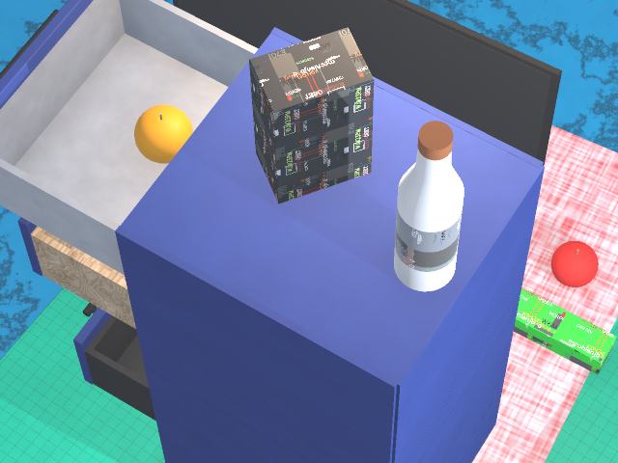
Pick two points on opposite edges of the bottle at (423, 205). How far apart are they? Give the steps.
Actual size ≈ 5.8 cm
Edge pixels: (397, 203), (461, 208)
Size in pixels = sqrt((461 - 397)^2 + (208 - 203)^2) = 64 px
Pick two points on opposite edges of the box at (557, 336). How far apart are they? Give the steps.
Actual size ≈ 5.7 cm
Edge pixels: (550, 350), (570, 313)
Size in pixels = sqrt((570 - 550)^2 + (350 - 313)^2) = 42 px
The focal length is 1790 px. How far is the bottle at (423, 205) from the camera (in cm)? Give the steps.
Depth = focal length * actual size / size in pixels = 1790 * 5.8 / 64 = 162.2 cm
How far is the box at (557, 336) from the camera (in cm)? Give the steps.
Depth = focal length * actual size / size in pixels = 1790 * 5.7 / 42 = 242.9 cm
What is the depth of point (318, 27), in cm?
226.2
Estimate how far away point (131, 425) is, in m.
2.355
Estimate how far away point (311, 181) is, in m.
1.762
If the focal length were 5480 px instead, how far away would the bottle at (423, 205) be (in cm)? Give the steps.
Depth = focal length * actual size / size in pixels = 5480 * 5.8 / 64 = 496.6 cm
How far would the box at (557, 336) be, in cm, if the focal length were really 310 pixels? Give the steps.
Depth = focal length * actual size / size in pixels = 310 * 5.7 / 42 = 42.1 cm
